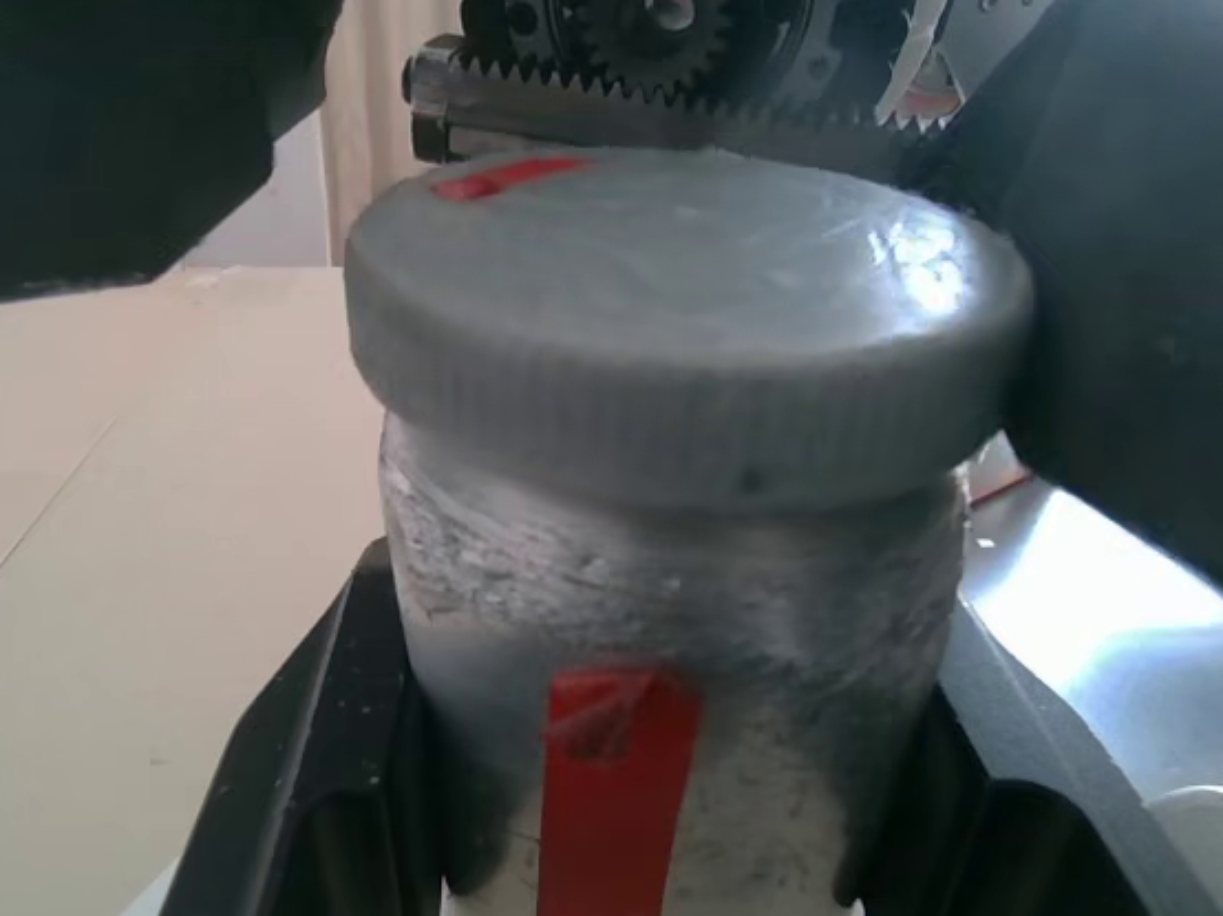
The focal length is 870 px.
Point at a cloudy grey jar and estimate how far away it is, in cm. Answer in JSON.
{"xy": [687, 387], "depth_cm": 5.1}
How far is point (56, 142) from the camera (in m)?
0.070
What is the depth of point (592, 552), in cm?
5.4
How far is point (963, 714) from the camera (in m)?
0.063
